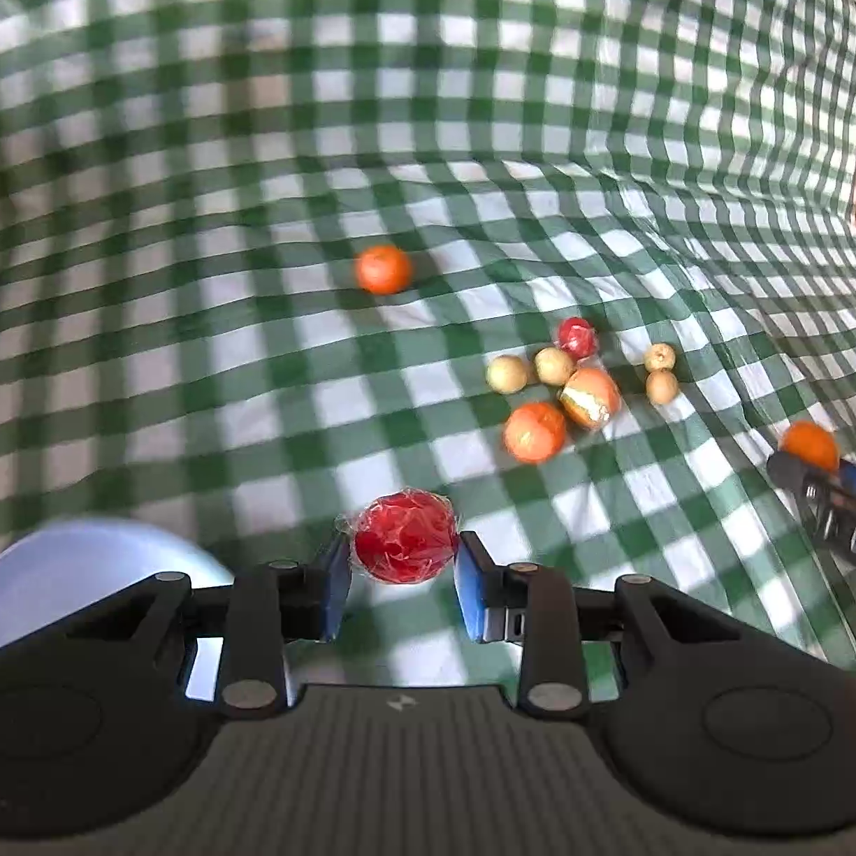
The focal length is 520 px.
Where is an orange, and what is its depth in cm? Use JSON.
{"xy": [534, 434], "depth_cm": 29.9}
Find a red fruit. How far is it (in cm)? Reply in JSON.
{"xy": [577, 337], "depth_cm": 34.7}
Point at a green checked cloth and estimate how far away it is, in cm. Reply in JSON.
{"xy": [158, 154], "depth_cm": 38.9}
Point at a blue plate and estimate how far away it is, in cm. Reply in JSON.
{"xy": [64, 567], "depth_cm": 21.9}
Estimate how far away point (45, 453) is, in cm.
26.6
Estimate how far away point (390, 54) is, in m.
0.396
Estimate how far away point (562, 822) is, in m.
0.039
